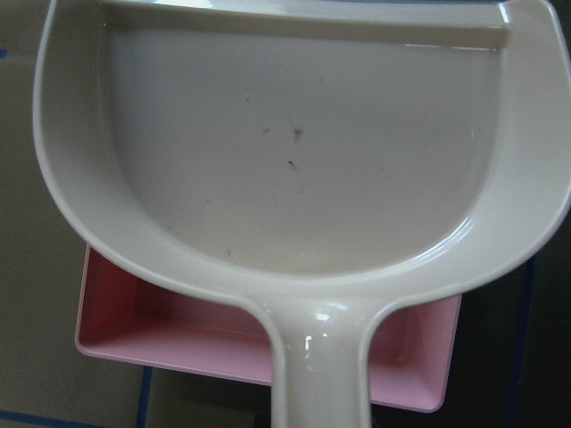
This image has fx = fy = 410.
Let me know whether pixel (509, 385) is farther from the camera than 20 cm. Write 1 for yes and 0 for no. 1
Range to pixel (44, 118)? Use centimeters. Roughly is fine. 18 cm from the camera.
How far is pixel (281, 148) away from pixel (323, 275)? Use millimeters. I'd say 66 mm.
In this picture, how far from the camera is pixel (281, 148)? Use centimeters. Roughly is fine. The depth is 21 cm.
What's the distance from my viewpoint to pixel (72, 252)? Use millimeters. About 463 mm from the camera.
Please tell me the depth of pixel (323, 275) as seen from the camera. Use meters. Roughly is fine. Estimated at 0.19 m.
